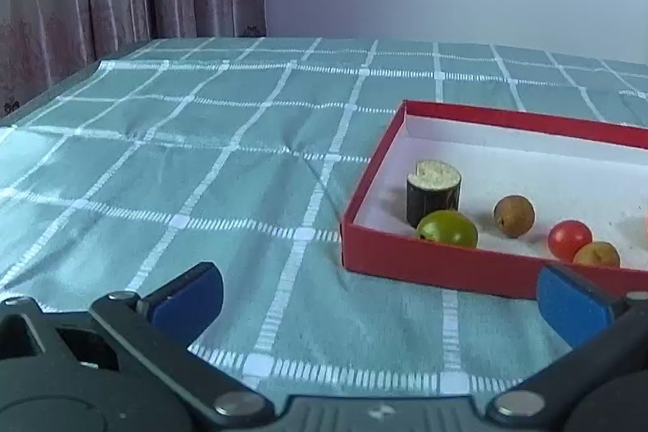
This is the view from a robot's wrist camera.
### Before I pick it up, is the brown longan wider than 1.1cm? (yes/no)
yes

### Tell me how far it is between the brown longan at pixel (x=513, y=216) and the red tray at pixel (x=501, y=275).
5.9cm

